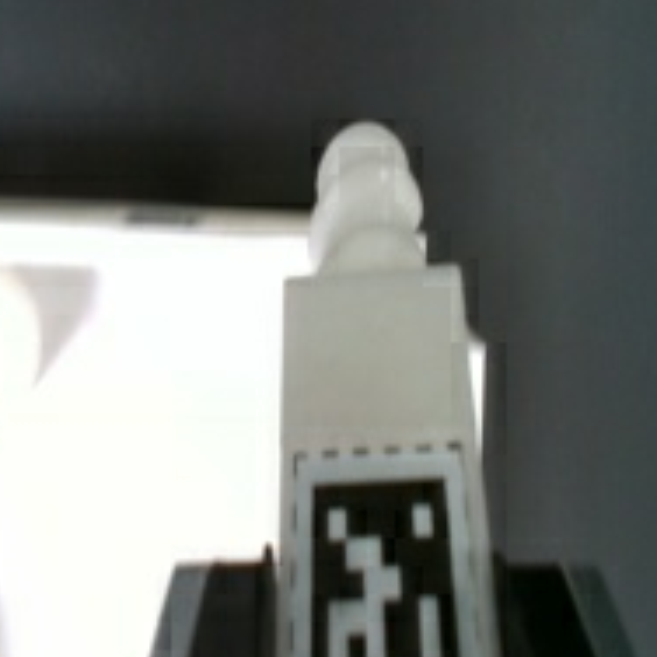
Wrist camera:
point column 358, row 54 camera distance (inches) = 7.9
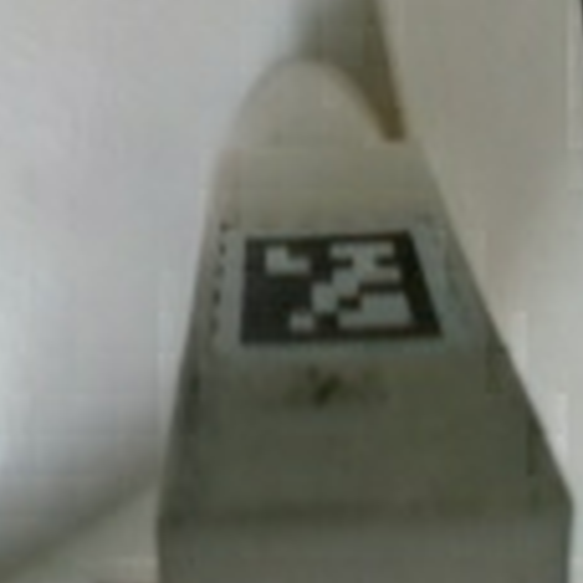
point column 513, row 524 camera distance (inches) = 2.4
